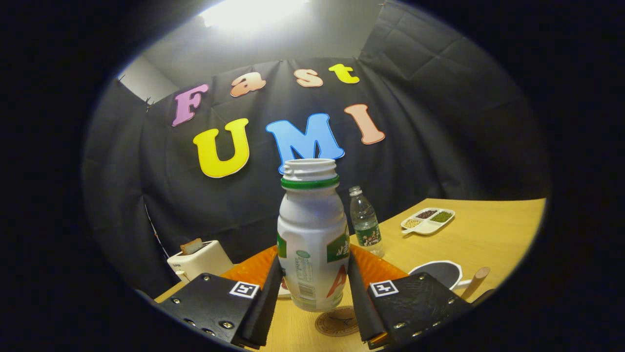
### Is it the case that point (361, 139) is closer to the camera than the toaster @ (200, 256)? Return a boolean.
false

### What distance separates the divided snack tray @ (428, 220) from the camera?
about 38.6 centimetres

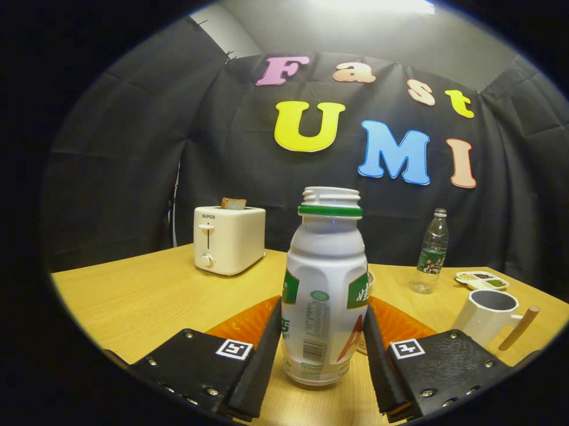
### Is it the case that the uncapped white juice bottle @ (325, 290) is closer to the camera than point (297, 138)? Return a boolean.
true

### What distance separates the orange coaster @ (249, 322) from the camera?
about 9.8 centimetres

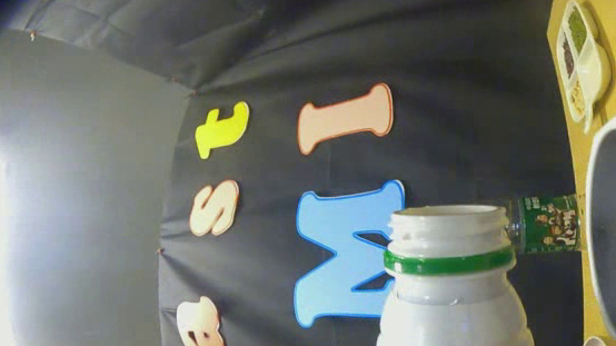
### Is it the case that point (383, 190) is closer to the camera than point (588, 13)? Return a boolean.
false

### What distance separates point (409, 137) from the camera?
about 81.1 centimetres

